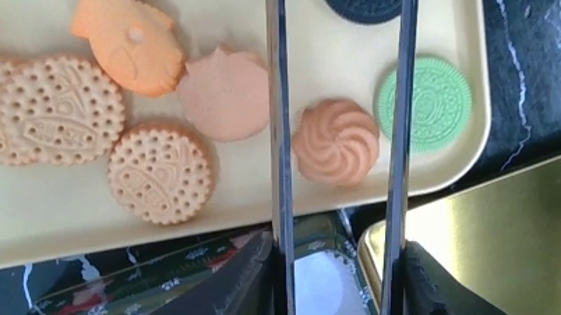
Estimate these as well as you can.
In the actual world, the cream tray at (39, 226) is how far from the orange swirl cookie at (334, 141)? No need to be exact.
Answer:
15 centimeters
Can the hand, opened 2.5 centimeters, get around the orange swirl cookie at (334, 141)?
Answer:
no
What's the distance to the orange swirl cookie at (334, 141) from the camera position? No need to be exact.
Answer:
25 centimeters
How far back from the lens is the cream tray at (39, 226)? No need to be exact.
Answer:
26 centimeters
